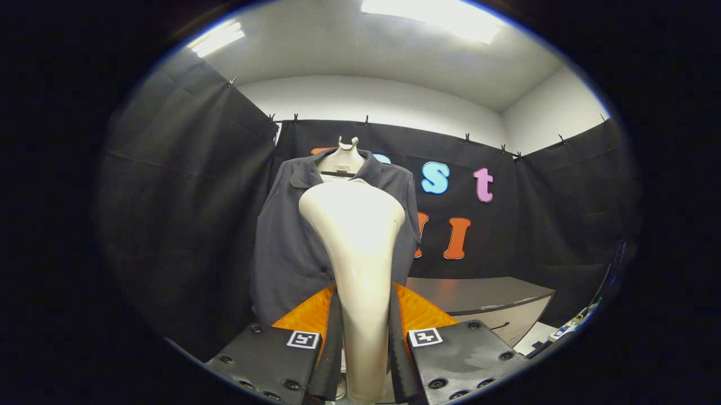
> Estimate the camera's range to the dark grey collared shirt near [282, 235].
46.3 cm.
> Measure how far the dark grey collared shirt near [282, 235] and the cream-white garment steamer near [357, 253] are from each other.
40.6 cm.
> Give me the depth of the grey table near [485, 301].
39.1 cm.
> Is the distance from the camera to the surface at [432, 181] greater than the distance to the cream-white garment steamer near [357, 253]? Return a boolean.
True
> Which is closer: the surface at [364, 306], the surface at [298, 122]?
The surface at [364, 306].
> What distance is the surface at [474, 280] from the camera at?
63.7 cm.
